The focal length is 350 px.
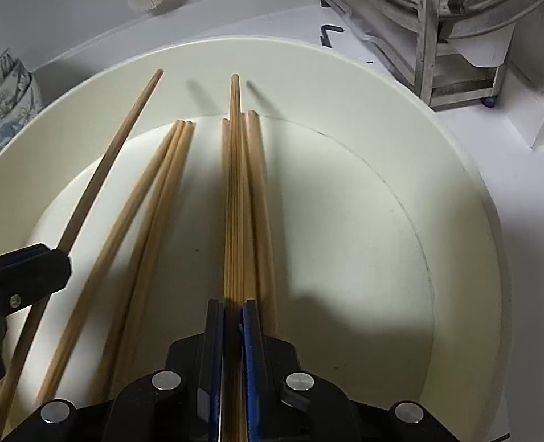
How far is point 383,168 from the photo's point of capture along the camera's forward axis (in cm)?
17.7

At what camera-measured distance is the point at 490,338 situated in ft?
0.290

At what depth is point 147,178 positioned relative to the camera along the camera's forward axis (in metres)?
0.209

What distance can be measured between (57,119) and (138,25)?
0.674ft

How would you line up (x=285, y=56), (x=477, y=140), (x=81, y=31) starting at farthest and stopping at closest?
(x=81, y=31)
(x=477, y=140)
(x=285, y=56)

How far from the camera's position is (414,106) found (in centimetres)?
13.3

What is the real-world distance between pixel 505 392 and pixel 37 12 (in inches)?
20.72

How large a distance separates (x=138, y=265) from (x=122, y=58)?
0.993 feet

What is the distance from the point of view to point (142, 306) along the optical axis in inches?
6.50

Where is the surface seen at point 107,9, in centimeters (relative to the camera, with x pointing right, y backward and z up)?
(-17.7, -31.0, 24.3)

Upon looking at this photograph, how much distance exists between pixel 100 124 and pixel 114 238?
8.8 cm

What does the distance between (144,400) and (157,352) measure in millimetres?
95

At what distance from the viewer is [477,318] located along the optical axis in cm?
10.1

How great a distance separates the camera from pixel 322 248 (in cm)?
16.9

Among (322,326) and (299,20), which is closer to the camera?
(322,326)

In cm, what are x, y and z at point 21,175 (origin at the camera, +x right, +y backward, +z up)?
(-17.1, -19.5, 3.3)

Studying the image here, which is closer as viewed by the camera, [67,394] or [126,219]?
[67,394]

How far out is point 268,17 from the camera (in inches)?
13.82

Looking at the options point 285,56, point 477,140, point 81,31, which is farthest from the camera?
point 81,31

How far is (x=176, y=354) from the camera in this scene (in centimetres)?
8.9

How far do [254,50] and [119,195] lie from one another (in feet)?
0.407

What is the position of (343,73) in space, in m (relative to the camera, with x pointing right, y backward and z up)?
(0.037, -0.162, 0.073)

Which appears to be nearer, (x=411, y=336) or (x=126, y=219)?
(x=411, y=336)
